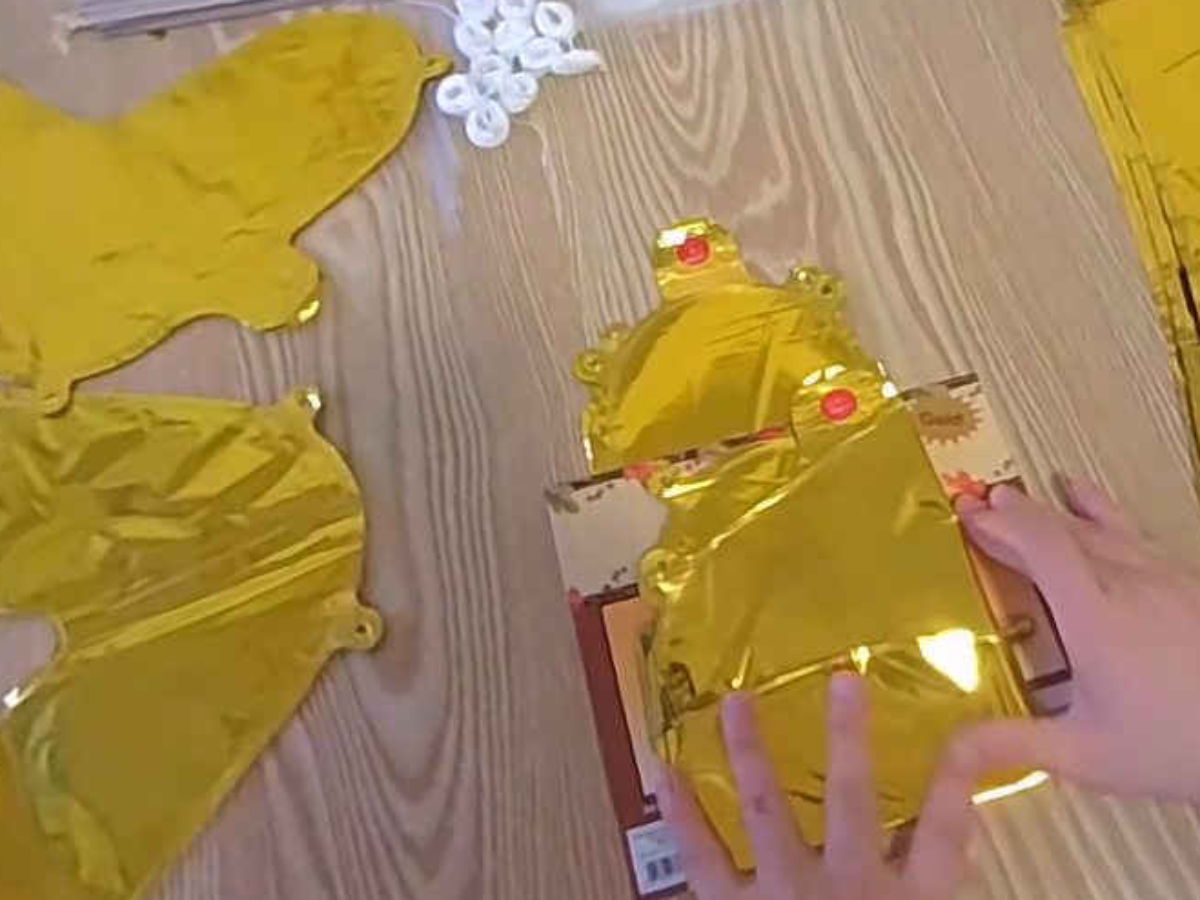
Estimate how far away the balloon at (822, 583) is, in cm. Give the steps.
Endpoints: (611, 330), (918, 811)
Actual size ≈ 23.7 cm
Size in the image = √((918 − 611)² + (811 − 330)²) = 571 px
Focal length ≈ 1040 px
Depth = focal length × actual size / size in the image = 1040 × 23.7 / 571 = 43.2 cm
